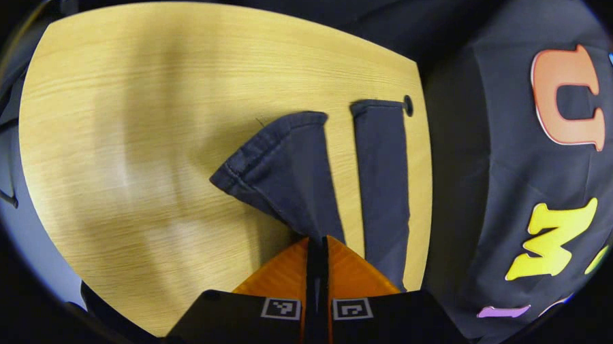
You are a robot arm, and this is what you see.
Q: How far away from the viewer does point column 303, row 291 sit, in millimetres?
A: 86 millimeters
Q: Give the depth of point column 415, row 28 relative to the camera. (in millimetres)
A: 461 millimeters
Q: how far apart point column 415, row 28 and point column 303, row 291
(in millimetres)
A: 743 millimeters
Q: Which is closest to the camera between point column 246, row 60 and point column 334, row 102?
A: point column 246, row 60
Q: In three-dimensional space, how far apart are point column 453, row 94 and point column 334, row 102, in millimetres?
A: 434 millimeters
Q: Find the distance between point column 469, row 149 and the camera. (in millimetres)
A: 477 millimeters
Q: Please tell me the depth of point column 453, row 94 as seen from the camera. (in millimetres)
A: 466 millimeters
